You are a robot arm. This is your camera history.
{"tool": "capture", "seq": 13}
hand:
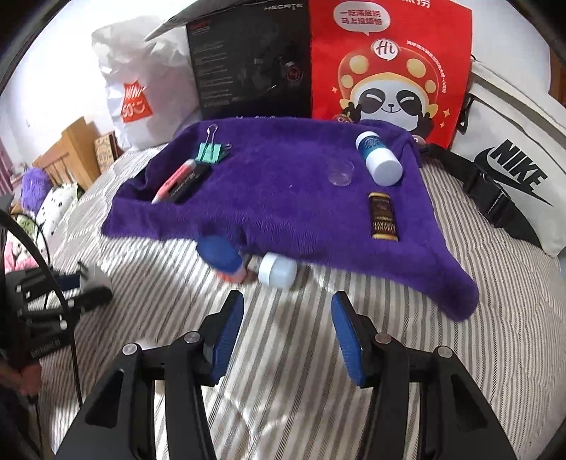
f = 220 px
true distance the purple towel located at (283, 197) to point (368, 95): 19.7 centimeters.
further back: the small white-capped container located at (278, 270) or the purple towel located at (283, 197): The purple towel.
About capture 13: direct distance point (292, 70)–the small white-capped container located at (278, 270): 29.6 centimeters.
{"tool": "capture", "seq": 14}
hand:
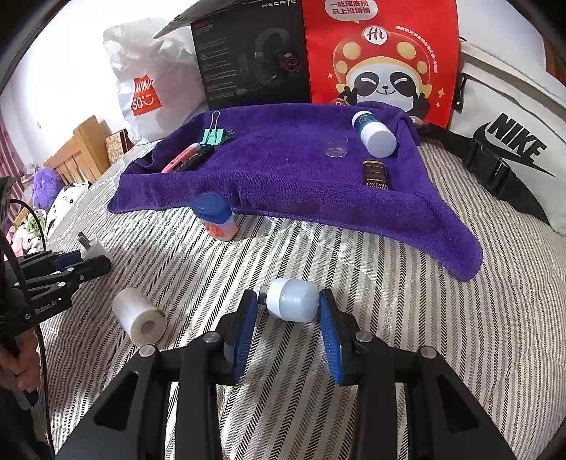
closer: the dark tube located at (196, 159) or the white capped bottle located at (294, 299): The white capped bottle.
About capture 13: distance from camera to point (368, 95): 23.8 centimeters.
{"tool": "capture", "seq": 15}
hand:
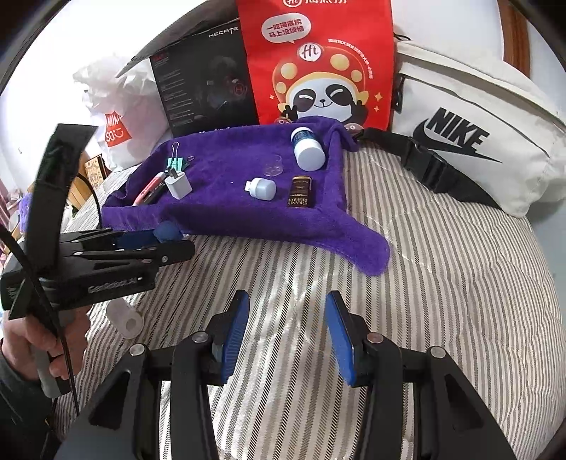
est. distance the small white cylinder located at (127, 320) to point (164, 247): 7.5 centimeters.
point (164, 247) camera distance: 15.7 centimeters.
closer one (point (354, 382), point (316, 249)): Point (354, 382).
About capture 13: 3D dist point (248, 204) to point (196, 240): 6.2 centimeters.
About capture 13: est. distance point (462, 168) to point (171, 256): 38.6 centimeters.
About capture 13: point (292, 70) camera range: 25.5 centimeters.
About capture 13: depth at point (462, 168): 23.1 centimeters.
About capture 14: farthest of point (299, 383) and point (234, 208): Point (234, 208).
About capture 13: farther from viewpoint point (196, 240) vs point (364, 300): Point (196, 240).
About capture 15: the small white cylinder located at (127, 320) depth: 14.1 centimeters.
